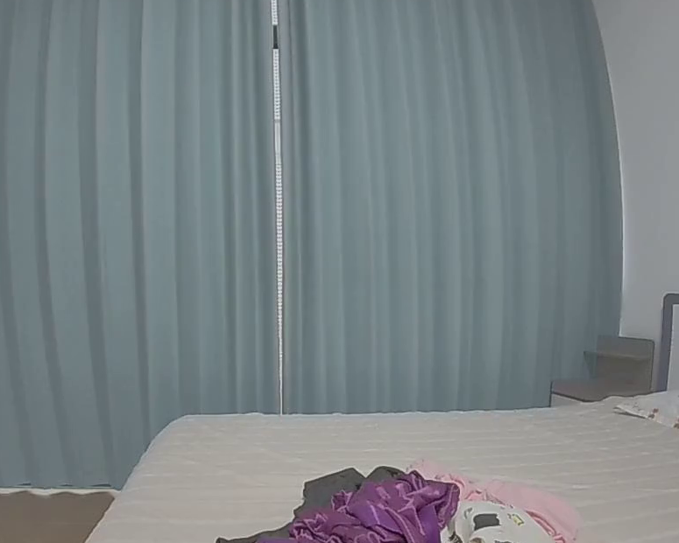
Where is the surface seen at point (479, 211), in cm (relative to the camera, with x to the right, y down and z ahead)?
(58.5, -26.2, 194.5)

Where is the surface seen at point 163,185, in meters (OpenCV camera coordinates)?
(-0.650, -0.348, 1.667)

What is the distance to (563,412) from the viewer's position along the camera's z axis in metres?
1.50

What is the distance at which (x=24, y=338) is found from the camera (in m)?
1.50

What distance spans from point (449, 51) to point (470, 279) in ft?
3.26

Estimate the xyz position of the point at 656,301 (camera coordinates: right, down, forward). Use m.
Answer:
(1.404, 0.060, 1.857)

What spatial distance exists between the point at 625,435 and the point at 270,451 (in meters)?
1.03

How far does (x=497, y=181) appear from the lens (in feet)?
6.48

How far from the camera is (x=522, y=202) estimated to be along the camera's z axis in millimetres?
1998

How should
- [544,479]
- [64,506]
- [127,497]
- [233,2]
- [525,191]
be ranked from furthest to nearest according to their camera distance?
1. [525,191]
2. [233,2]
3. [64,506]
4. [544,479]
5. [127,497]

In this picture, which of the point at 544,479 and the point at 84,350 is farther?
the point at 84,350

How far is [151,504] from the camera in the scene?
664 mm

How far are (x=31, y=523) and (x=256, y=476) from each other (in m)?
1.12

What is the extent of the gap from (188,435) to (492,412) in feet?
3.30

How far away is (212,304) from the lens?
1.66 metres

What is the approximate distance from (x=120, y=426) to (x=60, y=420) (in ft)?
0.83

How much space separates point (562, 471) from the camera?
0.89 m

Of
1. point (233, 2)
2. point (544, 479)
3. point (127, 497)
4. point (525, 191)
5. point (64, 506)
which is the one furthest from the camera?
point (525, 191)

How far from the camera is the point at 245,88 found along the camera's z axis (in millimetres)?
1767

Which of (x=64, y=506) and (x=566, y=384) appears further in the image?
(x=566, y=384)

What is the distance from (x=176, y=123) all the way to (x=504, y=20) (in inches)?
60.86

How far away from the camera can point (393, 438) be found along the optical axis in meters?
1.15

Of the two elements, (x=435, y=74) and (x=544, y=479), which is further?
(x=435, y=74)
